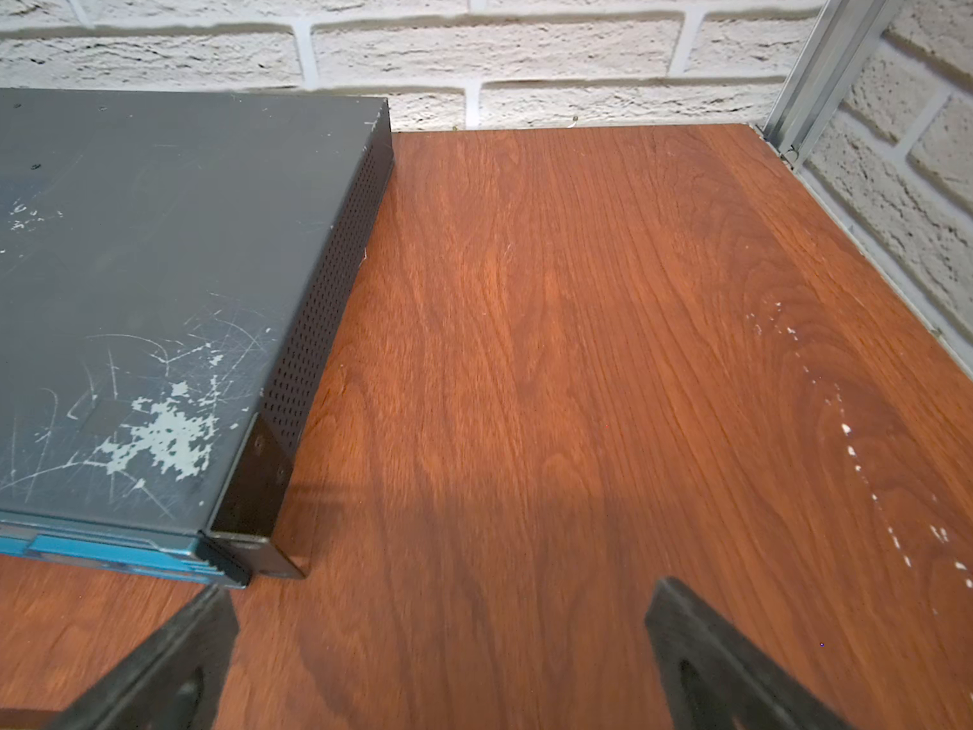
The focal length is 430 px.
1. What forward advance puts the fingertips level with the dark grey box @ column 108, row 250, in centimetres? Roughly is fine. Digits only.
15
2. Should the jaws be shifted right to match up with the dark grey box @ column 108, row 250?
No
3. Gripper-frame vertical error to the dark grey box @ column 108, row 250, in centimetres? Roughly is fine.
up: 4
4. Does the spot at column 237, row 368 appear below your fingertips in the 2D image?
No
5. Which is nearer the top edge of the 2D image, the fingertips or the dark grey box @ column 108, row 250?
The dark grey box @ column 108, row 250
